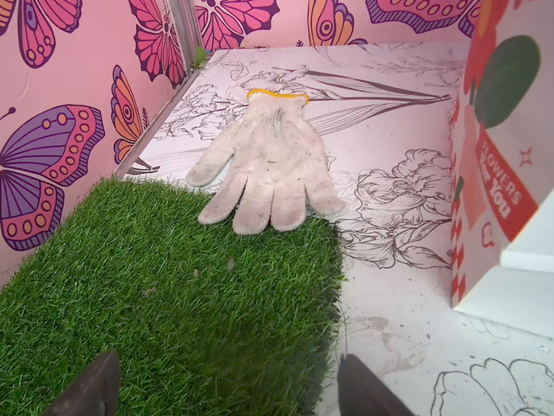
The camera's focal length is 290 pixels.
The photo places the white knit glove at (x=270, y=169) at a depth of 30 cm.
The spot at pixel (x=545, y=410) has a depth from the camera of 19 cm.
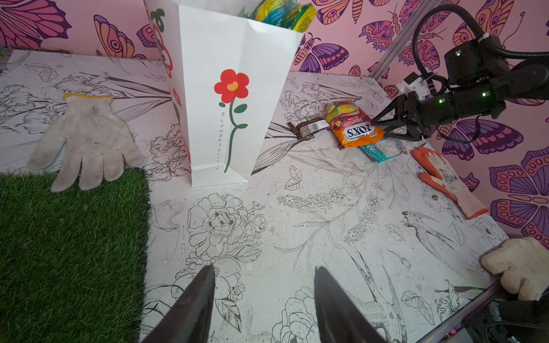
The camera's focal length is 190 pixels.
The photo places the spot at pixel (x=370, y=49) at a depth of 76 cm.
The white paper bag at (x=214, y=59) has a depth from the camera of 19 cm.
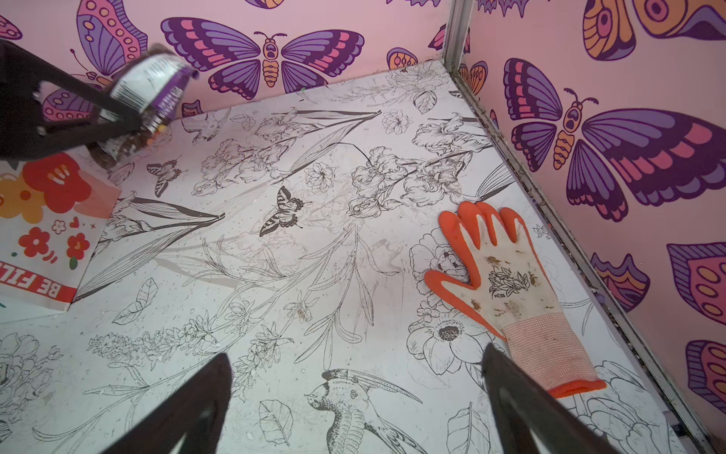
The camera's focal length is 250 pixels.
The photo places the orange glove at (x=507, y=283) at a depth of 30 cm.
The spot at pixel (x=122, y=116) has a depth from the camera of 22 cm.
